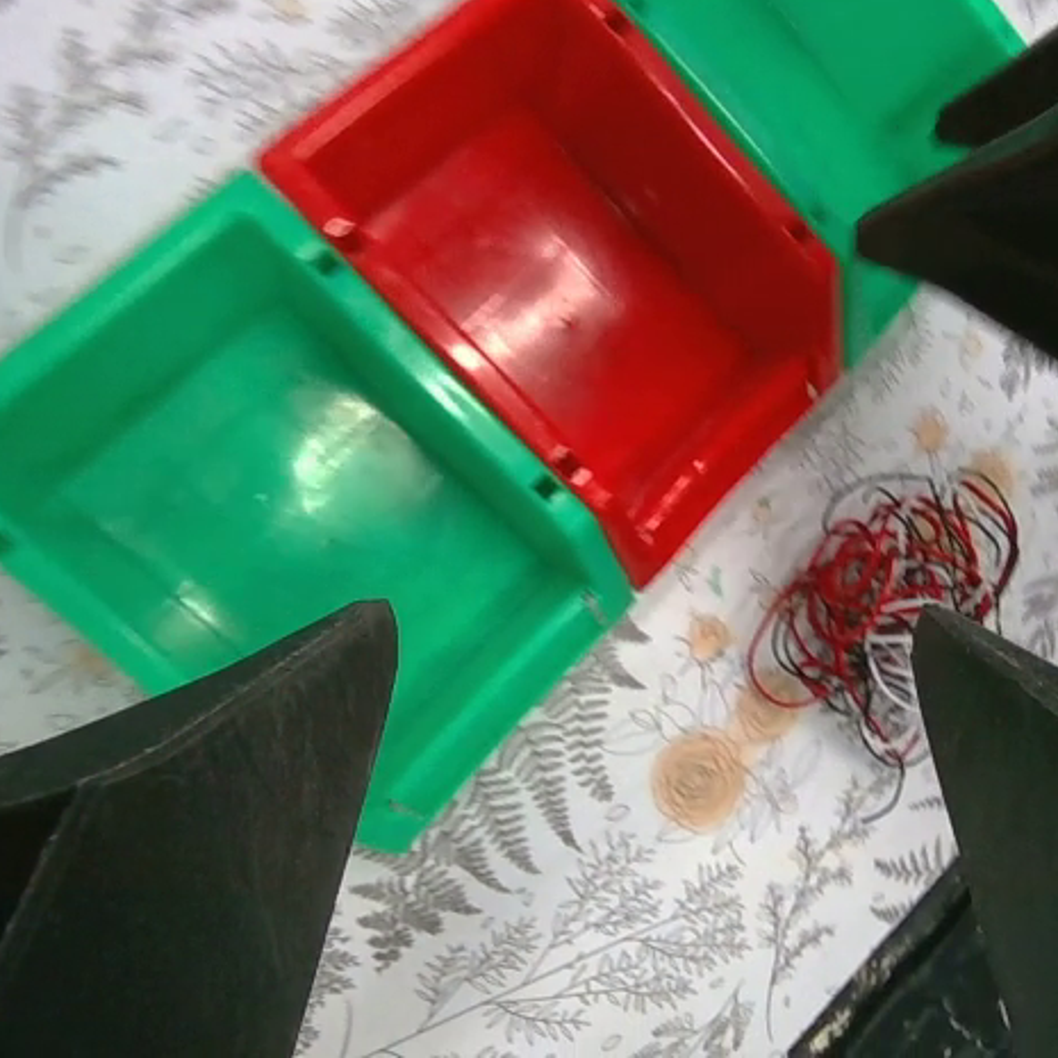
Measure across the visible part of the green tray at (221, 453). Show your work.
True size ≈ 18.0 cm
Edges: (67, 310), (500, 743)
Size in the image = √((500 − 67)² + (743 − 310)²) = 612 px
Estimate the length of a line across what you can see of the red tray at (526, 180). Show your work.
True size ≈ 17.5 cm
Edges: (403, 48), (765, 447)
Size in the image = √((765 − 403)² + (447 − 48)²) = 539 px
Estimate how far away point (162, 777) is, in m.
0.081
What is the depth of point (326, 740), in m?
0.120
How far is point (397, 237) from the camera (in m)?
0.331
